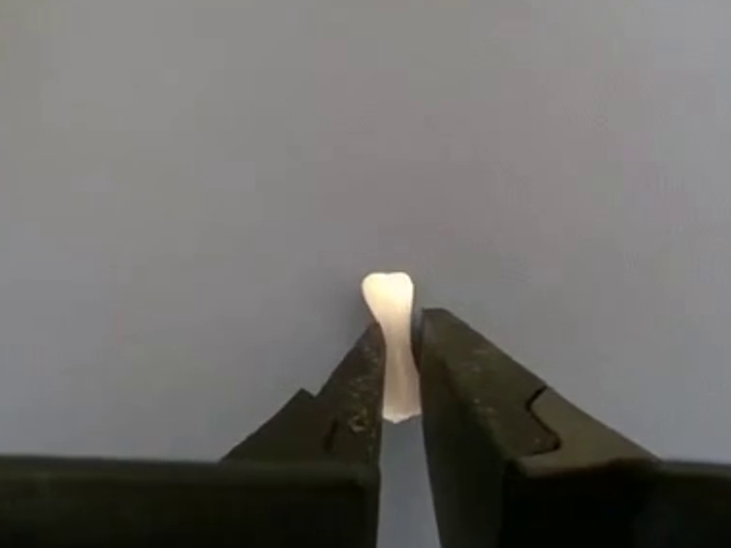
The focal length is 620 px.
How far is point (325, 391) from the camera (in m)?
0.074
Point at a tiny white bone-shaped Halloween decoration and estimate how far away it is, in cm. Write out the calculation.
Pixel: (388, 296)
Opposite edges: (386, 272), (396, 423)
Apparent span = sqrt((396 - 386)**2 + (423 - 272)**2) = 151 px
Actual span ~ 2.5 cm
Distance from the camera = focal length * actual span / apparent span = 620 * 2.5 / 151 = 10.3 cm
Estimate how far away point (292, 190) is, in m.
0.111
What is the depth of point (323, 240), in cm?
11.0
